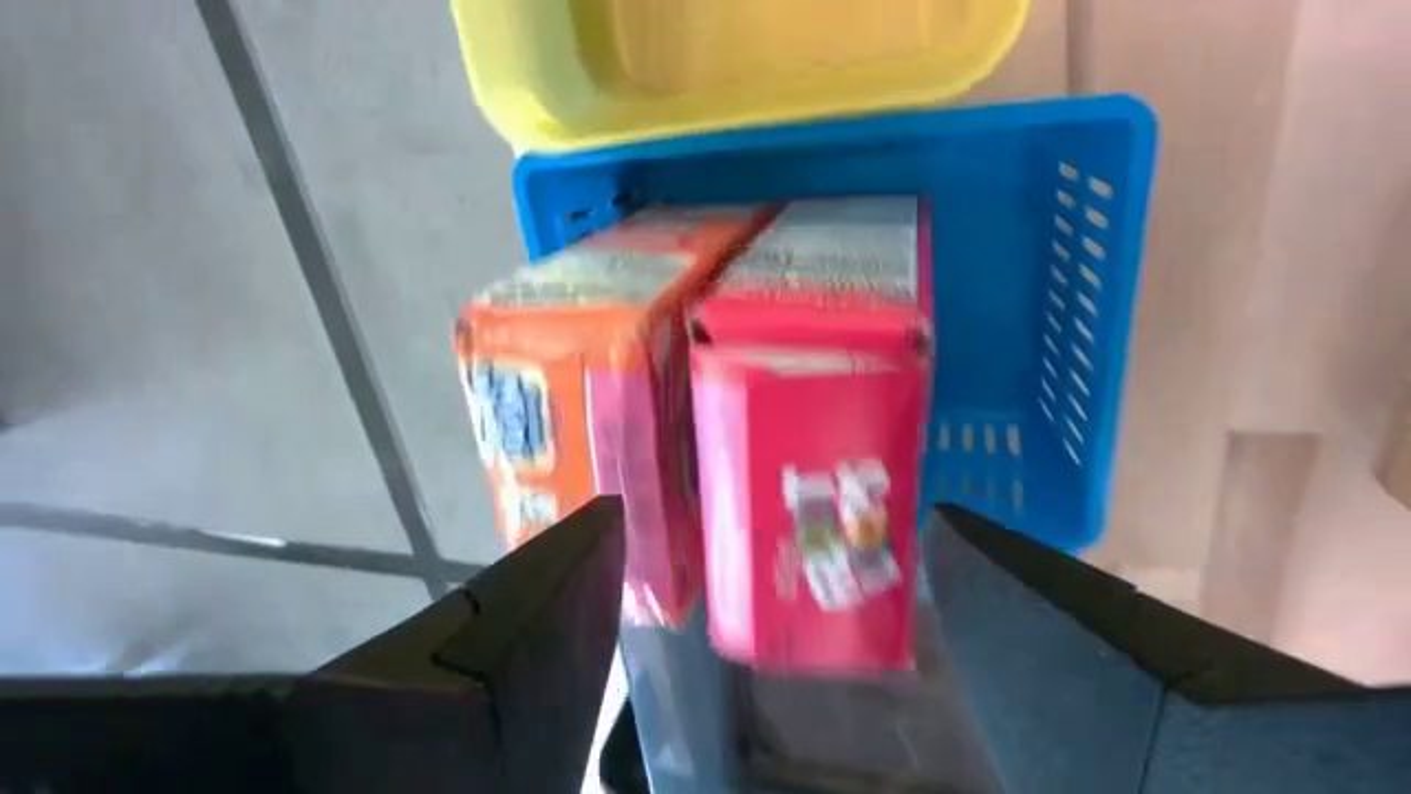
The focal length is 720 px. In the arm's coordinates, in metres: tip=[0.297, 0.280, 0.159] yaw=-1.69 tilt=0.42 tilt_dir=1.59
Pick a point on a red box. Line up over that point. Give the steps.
Red box: at (814, 477)
Where the gripper would land: (800, 493)
Error right in the image ~ 0.002 m
Error up in the image ~ 0.002 m
Image right, in the arm's axes = (cos(yaw), sin(yaw)) = (cos(-1.69), sin(-1.69)) = (-0.119, -0.993)
Image up, in the arm's axes = (-sin(yaw), cos(yaw)) = (0.993, -0.119)
Move = error right * image right + error up * image up = 0.002 * (-0.119, -0.993) + 0.002 * (0.993, -0.119) = (0.002, -0.002) m
Target = tip + move = (0.297, 0.280) + (0.002, -0.002) = (0.299, 0.278) m
Distance to move = sqrt(0.002**2 + (-0.002)**2) = 0.003 m
Lined up before the move (within 0.02 m)? 0.003 < 0.02, so yes
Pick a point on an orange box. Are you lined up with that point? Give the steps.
Orange box: at (552, 442)
Where the gripper would land: (800, 493)
Error right in the image ~ -0.047 m
Error up in the image ~ 0.001 m
Image right, in the arm's axes = (cos(yaw), sin(yaw)) = (cos(-1.69), sin(-1.69)) = (-0.119, -0.993)
Image up, in the arm's axes = (-sin(yaw), cos(yaw)) = (0.993, -0.119)
Move = error right * image right + error up * image up = -0.047 * (-0.119, -0.993) + 0.001 * (0.993, -0.119) = (0.007, 0.047) m
Target = tip + move = (0.297, 0.280) + (0.007, 0.047) = (0.304, 0.327) m
Distance to move = sqrt(0.007**2 + 0.047**2) = 0.048 m
Lined up (within 0.02 m)? 0.048 >= 0.02, so no
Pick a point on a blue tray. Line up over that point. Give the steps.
Blue tray: at (1059, 263)
Where the gripper would land: (800, 493)
Error right in the image ~ 0.037 m
Error up in the image ~ 0.019 m
Image right, in the arm's axes = (cos(yaw), sin(yaw)) = (cos(-1.69), sin(-1.69)) = (-0.119, -0.993)
Image up, in the arm's axes = (-sin(yaw), cos(yaw)) = (0.993, -0.119)
Move = error right * image right + error up * image up = 0.037 * (-0.119, -0.993) + 0.019 * (0.993, -0.119) = (0.014, -0.039) m
Target = tip + move = (0.297, 0.280) + (0.014, -0.039) = (0.311, 0.241) m
Distance to move = sqrt(0.014**2 + (-0.039)**2) = 0.041 m
Lined up before the move (within 0.02 m)? 0.041 >= 0.02, so no
